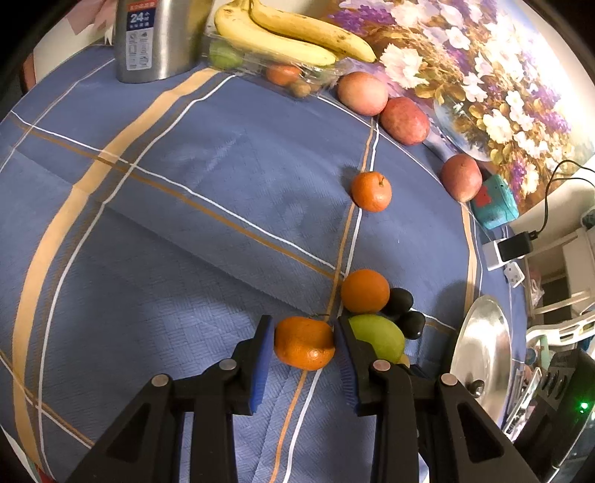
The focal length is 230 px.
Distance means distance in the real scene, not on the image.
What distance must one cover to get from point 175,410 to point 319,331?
0.082 m

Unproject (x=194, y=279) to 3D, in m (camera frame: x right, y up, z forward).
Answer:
(-0.069, -0.012, 0.136)

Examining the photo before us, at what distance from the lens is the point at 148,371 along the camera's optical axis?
0.107m

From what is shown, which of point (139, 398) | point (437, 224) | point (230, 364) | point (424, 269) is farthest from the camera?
point (437, 224)

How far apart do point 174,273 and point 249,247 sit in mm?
55

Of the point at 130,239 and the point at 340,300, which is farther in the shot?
the point at 340,300

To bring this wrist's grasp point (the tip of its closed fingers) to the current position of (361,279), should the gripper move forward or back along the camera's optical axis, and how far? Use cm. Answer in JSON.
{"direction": "forward", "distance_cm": 2.6}

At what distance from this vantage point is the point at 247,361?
0.081m

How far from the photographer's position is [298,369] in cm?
14.5

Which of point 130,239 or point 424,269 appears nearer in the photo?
point 130,239

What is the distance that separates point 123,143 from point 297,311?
209mm

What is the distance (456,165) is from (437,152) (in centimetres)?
8.5

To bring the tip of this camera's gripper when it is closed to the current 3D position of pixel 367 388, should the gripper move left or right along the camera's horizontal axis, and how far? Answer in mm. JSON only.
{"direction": "right", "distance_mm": 23}

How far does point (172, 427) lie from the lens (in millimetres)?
50

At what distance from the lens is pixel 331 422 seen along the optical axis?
14.0cm

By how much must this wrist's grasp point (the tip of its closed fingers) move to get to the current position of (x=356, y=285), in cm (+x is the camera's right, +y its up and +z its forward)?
(3.9, 1.8, 2.5)

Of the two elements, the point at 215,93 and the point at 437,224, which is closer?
the point at 215,93

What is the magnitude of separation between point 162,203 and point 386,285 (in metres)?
0.175

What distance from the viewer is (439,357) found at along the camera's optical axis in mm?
198

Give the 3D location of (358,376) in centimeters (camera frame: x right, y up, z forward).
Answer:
(2.1, -4.2, 7.3)

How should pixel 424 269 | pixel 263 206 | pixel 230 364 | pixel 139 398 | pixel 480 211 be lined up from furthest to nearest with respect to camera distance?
pixel 480 211, pixel 424 269, pixel 263 206, pixel 230 364, pixel 139 398

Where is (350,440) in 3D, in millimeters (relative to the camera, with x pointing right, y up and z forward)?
(40, -146, 140)

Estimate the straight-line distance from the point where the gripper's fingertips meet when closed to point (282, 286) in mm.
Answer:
35

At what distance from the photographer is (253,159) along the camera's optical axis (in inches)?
7.00

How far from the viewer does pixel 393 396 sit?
5.9 cm

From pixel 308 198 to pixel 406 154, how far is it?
0.657ft

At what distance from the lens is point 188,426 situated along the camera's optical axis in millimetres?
105
